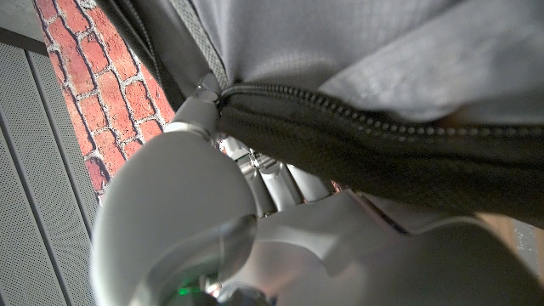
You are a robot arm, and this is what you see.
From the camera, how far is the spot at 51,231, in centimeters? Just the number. 99.2
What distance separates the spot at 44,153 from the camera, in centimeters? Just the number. 102.5
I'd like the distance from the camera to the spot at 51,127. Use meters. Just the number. 1.076
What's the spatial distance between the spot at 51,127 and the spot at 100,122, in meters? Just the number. 0.936
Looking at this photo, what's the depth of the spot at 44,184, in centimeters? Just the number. 100.1
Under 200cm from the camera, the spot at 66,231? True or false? true
